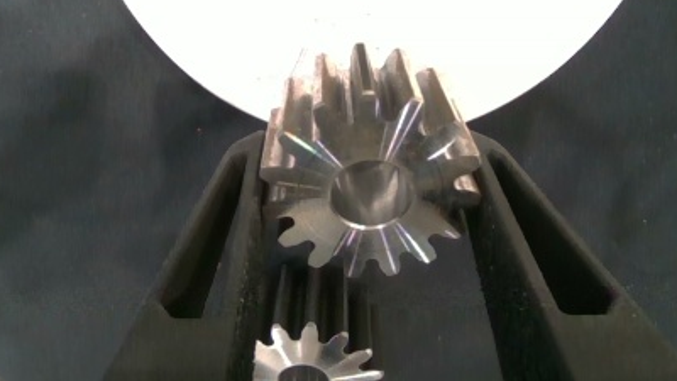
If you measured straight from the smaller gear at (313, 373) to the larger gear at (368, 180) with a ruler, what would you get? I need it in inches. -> 3.5 in.
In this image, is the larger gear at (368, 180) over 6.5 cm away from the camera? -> Yes.
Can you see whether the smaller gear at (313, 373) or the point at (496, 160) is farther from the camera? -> The smaller gear at (313, 373).
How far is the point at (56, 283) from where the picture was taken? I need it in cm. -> 19.1 cm.
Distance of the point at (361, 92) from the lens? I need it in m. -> 0.103 m.
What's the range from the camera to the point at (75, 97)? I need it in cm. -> 15.6 cm.
